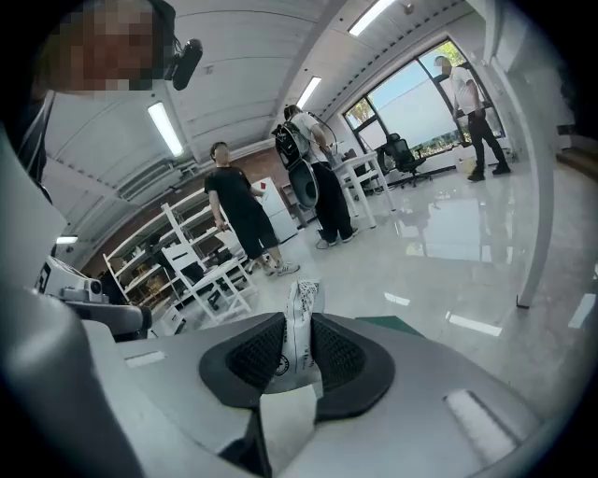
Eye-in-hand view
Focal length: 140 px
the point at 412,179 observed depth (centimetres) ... 224.8
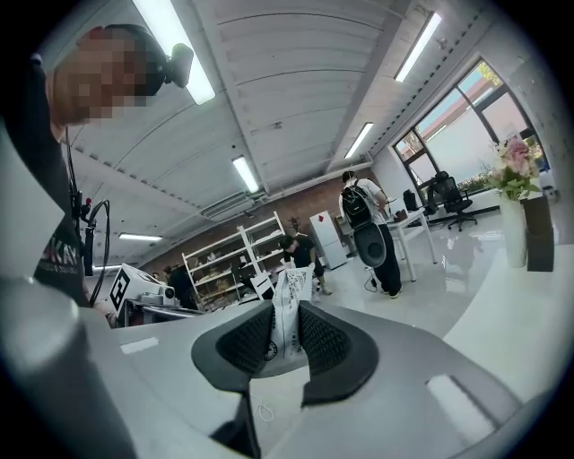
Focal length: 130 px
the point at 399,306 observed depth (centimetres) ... 105.9
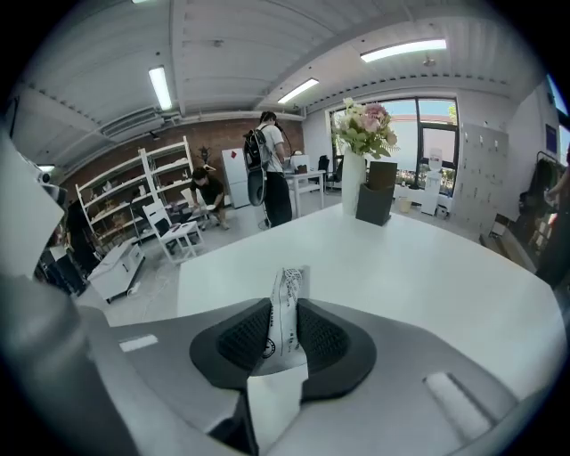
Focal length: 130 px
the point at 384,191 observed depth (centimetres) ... 26.7
